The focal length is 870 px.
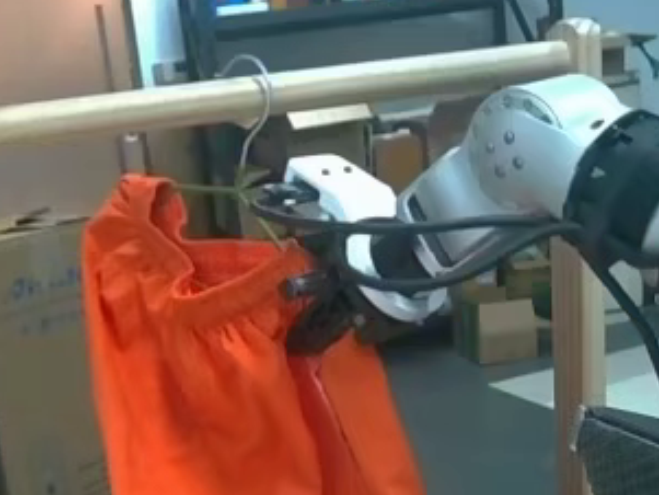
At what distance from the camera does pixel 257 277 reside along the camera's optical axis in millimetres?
508

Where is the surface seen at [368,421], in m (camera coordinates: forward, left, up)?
(0.524, -0.023, -0.106)

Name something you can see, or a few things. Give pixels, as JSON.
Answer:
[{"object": "wire hanger", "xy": [239, 185]}]

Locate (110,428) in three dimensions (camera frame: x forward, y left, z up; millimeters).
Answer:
(511, 134, -110)

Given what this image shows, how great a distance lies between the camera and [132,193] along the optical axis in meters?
0.54

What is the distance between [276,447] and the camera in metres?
0.53

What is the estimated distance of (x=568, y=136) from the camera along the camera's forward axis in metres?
0.39

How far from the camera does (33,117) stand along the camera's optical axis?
0.47 meters

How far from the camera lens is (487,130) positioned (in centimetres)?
43.1

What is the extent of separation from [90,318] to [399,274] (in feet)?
0.65

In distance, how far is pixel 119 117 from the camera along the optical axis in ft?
1.56

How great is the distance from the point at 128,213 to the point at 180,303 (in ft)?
0.22

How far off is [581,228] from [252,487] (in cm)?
26.4

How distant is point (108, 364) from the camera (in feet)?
1.71
